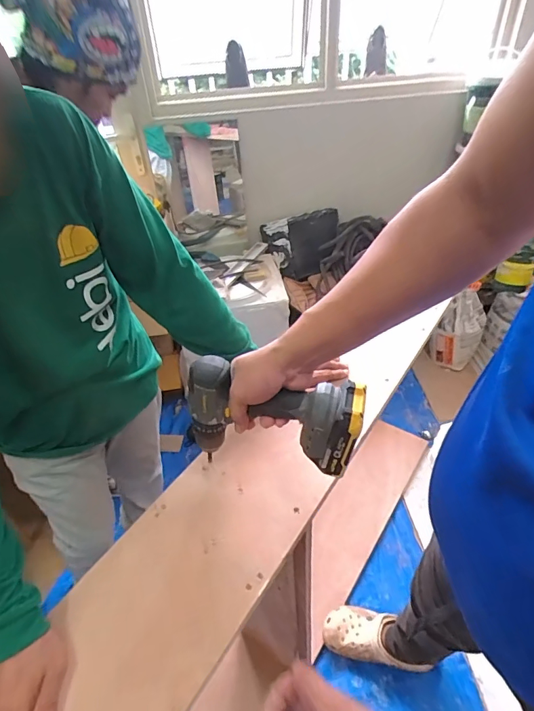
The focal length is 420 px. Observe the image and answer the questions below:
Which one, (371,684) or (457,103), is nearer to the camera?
(371,684)

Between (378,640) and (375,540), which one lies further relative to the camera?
(375,540)

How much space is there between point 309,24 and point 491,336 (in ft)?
4.80

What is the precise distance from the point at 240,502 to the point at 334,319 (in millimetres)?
317

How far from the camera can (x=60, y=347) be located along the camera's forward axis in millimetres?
641

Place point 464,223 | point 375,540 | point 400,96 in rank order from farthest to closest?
point 400,96 → point 375,540 → point 464,223

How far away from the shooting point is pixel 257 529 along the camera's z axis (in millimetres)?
574

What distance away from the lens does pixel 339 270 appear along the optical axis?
1.79 meters

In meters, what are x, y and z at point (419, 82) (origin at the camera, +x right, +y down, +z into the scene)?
(0.579, -1.033, 1.607)

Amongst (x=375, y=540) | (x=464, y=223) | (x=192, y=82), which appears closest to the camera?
(x=464, y=223)

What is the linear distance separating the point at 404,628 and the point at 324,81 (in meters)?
1.70

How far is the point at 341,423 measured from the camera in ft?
1.58

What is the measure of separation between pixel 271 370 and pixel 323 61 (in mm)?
1369

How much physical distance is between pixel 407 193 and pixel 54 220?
1.79m

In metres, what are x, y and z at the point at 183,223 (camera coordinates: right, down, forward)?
(-0.411, -0.648, 2.085)

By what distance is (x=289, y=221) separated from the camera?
5.865ft

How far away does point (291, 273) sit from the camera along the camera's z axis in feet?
6.06

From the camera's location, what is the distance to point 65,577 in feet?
3.95

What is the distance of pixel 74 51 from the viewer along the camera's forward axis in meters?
0.76

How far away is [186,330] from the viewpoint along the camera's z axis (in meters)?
0.70

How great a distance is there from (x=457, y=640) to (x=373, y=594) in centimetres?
55.3

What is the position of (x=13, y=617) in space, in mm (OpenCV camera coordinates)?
(-270, 280, 453)
